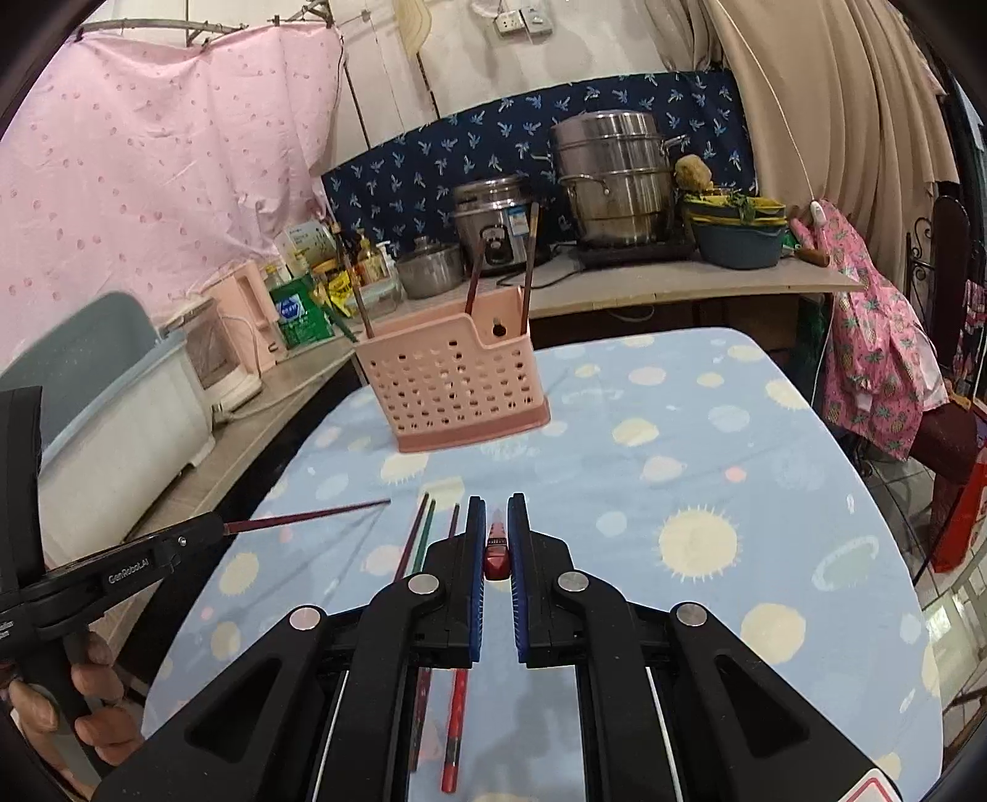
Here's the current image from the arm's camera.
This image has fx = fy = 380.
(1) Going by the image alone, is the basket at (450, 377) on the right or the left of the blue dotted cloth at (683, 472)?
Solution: left
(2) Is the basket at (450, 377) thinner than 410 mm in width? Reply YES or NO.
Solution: YES
